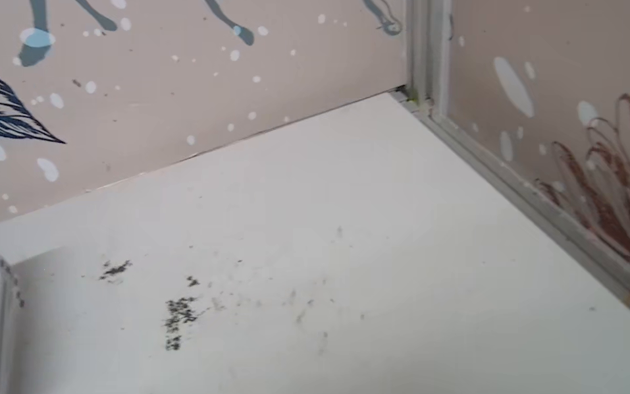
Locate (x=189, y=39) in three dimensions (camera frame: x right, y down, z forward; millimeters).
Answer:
(-136, -155, 480)

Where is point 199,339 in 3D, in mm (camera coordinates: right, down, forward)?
(-86, 99, 316)

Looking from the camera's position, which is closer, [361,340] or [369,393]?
[369,393]

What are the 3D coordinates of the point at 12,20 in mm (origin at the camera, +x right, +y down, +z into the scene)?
(-294, -158, 421)

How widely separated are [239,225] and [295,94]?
20.1 cm

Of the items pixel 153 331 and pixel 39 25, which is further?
pixel 39 25

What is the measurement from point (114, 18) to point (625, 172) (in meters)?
0.47

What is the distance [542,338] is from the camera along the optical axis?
290 millimetres

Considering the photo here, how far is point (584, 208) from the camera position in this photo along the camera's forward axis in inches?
16.04

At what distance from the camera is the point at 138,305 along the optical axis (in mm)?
343

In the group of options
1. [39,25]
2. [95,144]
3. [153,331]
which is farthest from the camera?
[95,144]

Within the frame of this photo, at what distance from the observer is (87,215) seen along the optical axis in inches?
17.41

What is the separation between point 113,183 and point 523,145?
43.0 centimetres

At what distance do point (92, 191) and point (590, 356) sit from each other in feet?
1.54

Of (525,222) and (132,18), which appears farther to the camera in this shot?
(132,18)

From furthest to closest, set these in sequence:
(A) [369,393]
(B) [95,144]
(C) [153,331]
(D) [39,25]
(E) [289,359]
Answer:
(B) [95,144] → (D) [39,25] → (C) [153,331] → (E) [289,359] → (A) [369,393]

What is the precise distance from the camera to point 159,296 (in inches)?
13.70

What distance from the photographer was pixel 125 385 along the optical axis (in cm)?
29.7

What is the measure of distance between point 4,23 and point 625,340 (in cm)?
56.3

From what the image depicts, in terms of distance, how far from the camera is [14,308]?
335 millimetres

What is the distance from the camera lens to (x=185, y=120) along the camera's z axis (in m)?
0.52

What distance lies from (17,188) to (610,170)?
0.58m

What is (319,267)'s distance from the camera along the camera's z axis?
0.36 metres
